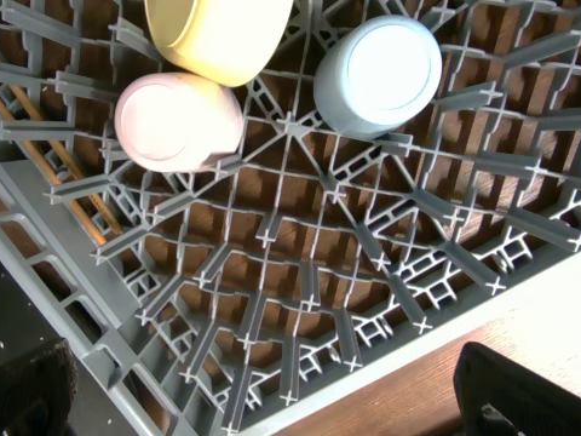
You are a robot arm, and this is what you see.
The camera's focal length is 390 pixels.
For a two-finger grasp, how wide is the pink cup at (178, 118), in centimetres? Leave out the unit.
6
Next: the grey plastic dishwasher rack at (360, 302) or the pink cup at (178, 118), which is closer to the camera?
pink cup
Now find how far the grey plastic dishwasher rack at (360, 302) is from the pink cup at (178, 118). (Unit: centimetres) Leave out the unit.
23
